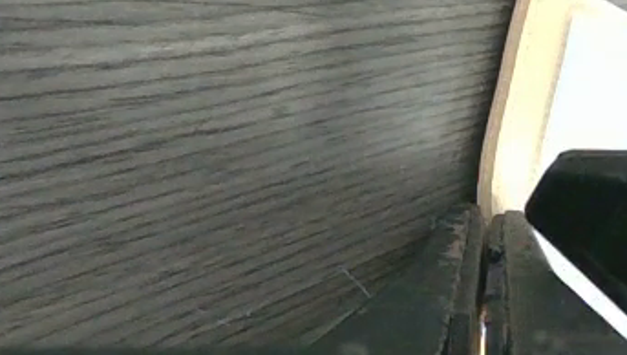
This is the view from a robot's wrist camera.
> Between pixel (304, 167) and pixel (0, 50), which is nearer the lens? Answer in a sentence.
Pixel (0, 50) is closest.
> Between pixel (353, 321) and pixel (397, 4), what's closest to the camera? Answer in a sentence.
The closer one is pixel (353, 321).
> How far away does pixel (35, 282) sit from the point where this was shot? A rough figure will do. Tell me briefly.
Somewhere near 10 cm.
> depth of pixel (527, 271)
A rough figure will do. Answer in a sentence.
I'd say 10 cm.
